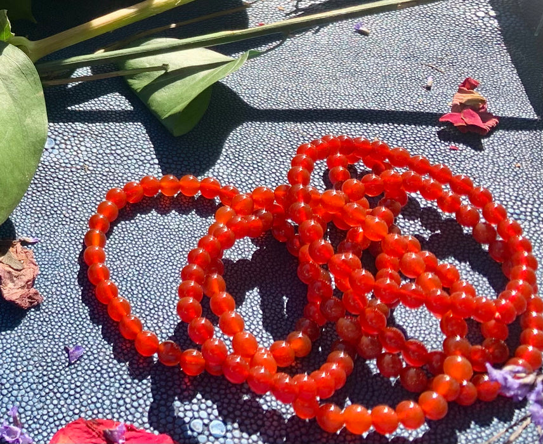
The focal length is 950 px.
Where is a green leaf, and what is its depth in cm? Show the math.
Location: (180, 83)
Edge pixels: (138, 96), (259, 52)
Apparent span = sqrt((259 - 138)^2 + (96 - 52)^2) = 129 px
Physical span ≈ 4.2 cm
Distance = focal length * physical span / apparent span = 950 * 4.2 / 129 = 30.9 cm
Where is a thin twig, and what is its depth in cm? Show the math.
Location: (102, 76)
Edge pixels: (41, 84), (168, 67)
Apparent span = sqrt((168 - 41)^2 + (84 - 67)^2) = 128 px
Physical span ≈ 4.1 cm
Distance = focal length * physical span / apparent span = 950 * 4.1 / 128 = 30.4 cm
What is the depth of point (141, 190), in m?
0.29
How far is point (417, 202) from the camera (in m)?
0.30
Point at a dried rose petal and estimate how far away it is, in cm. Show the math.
Location: (470, 110)
Edge pixels: (460, 84), (481, 135)
Apparent span = sqrt((481 - 460)^2 + (135 - 84)^2) = 55 px
Physical span ≈ 1.9 cm
Distance = focal length * physical span / apparent span = 950 * 1.9 / 55 = 32.8 cm
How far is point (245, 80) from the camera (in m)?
0.34
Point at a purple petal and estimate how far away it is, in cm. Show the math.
Location: (510, 381)
Edge pixels: (486, 365), (528, 392)
Apparent span = sqrt((528 - 486)^2 + (392 - 365)^2) = 50 px
Physical span ≈ 1.2 cm
Distance = focal length * physical span / apparent span = 950 * 1.2 / 50 = 22.8 cm
